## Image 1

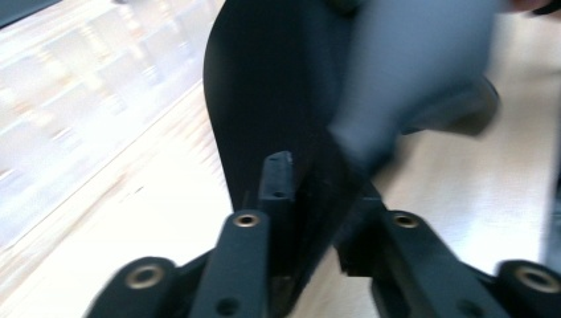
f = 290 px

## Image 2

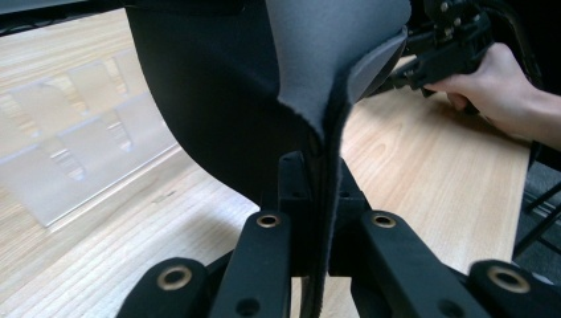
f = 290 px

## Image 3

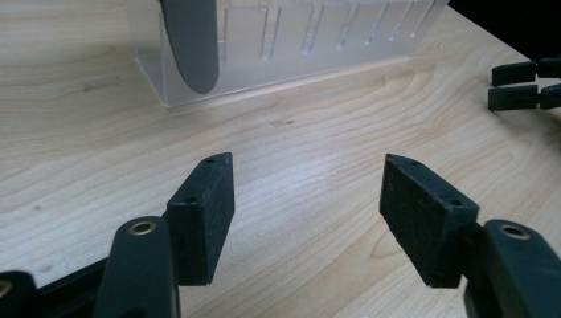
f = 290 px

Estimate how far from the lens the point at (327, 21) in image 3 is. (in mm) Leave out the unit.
217
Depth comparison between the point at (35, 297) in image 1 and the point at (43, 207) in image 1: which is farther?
point at (43, 207) in image 1
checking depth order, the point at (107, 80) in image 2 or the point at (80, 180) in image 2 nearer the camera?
point at (80, 180) in image 2
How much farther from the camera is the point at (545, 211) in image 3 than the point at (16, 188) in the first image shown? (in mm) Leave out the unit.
53
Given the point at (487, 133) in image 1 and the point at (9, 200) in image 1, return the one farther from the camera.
point at (487, 133) in image 1
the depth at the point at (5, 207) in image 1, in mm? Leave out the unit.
179
